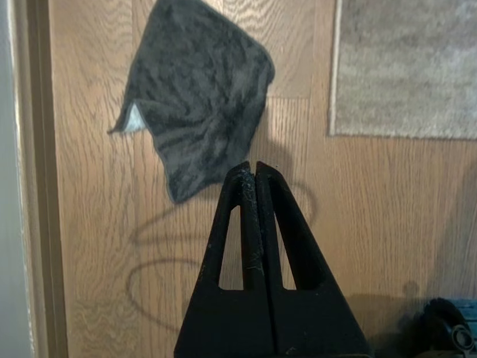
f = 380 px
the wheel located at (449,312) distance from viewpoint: 0.521 m.
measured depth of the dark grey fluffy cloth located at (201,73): 0.531 m.
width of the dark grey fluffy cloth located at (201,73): 0.197 m.
